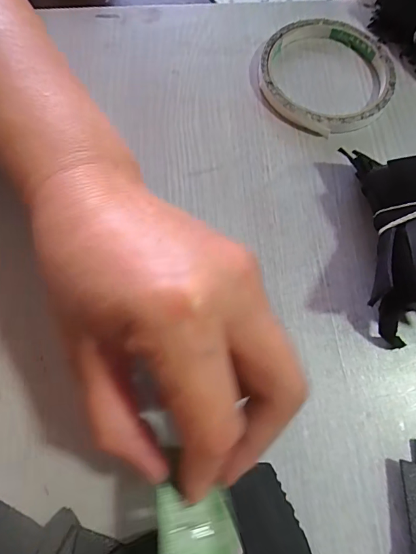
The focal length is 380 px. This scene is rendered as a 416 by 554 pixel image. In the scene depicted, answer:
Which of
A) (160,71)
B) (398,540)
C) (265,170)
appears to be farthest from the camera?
(160,71)

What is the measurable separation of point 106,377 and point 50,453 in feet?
0.259

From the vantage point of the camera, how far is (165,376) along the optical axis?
11.6 centimetres

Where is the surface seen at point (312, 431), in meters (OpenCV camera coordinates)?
(0.052, 0.077, 0.192)

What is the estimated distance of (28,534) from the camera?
162 mm

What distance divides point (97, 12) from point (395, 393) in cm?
31.2

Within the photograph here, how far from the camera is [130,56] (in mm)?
266

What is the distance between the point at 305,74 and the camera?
0.270 meters

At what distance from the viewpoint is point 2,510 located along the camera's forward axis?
161 mm

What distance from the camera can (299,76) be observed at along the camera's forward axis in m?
0.268

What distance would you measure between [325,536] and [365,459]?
0.039 metres

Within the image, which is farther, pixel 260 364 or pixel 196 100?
pixel 196 100

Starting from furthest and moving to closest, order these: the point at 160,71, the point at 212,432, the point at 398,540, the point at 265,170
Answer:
the point at 160,71 → the point at 265,170 → the point at 398,540 → the point at 212,432

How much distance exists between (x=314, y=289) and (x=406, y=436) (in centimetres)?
8.5

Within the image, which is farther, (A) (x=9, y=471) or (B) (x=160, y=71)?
(B) (x=160, y=71)

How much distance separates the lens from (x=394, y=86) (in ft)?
0.827

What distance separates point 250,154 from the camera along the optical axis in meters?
0.242

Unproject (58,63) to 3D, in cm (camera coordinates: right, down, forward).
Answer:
(-6.8, -9.8, 17.5)

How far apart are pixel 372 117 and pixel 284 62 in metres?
0.075

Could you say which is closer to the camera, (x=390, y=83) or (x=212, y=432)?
(x=212, y=432)

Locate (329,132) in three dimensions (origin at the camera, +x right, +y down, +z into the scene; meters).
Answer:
(0.078, -0.092, 0.245)

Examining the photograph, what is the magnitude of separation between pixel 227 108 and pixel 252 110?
0.053ft

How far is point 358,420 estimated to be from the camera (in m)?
0.194
